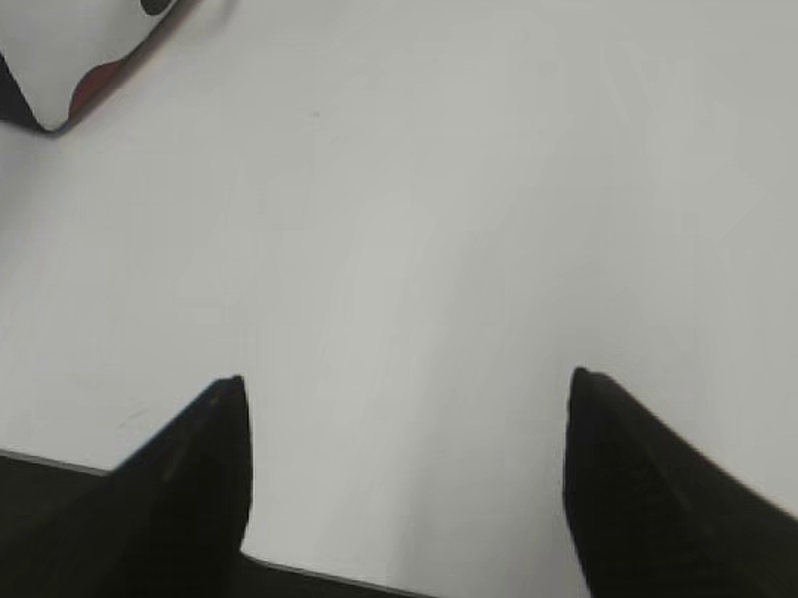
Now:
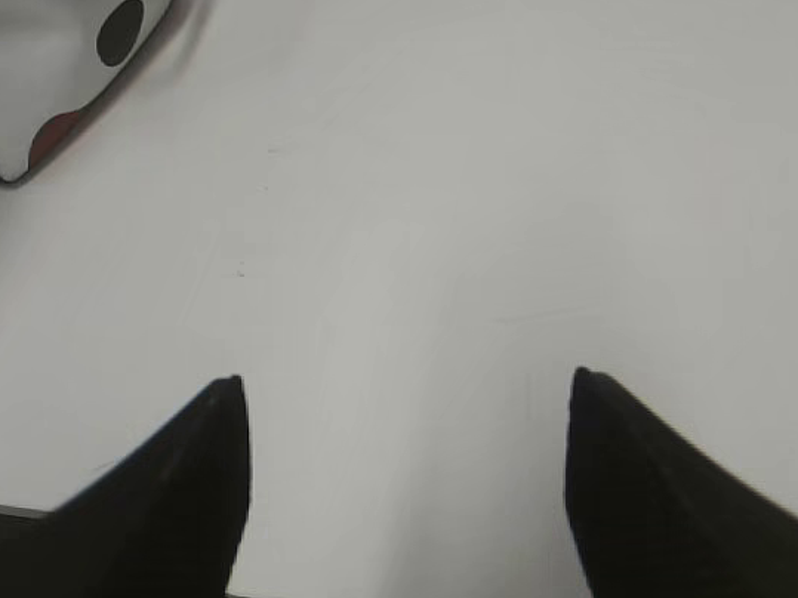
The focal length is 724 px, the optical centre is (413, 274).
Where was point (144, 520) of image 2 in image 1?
on the gripper
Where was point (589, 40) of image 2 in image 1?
[644, 15]
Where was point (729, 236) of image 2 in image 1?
[772, 233]
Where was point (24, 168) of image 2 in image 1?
[64, 118]
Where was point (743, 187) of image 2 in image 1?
[792, 183]
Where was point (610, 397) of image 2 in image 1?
on the gripper
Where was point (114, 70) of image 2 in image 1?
[155, 19]
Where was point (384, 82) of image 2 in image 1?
[428, 47]
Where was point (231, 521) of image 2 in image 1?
on the gripper
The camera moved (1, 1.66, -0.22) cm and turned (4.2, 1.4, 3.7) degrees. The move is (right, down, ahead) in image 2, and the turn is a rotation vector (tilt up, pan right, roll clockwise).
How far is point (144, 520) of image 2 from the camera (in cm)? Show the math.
In image 1: it moves with the camera, so can't triangulate
Depth by eye ≈ 7.8 cm
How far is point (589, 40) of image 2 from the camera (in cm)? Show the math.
In image 1: (644, 15)
Lens distortion: small
Without the rotation = (644, 15) rotated by (-4.2, -1.4, -3.7) degrees = (605, 62)
Shift in y = 62 − 40 = 22 px
Pixels from centre = 62 − 274 = -212 px
Depth = (focal length × move down − pixels from centre × move ahead) / shift = (724 × 1.66 − (-212) × (-0.22)) / 22 = (1201.84 − 46.64) / 22 = 1155.2 / 22 = 52.5 cm
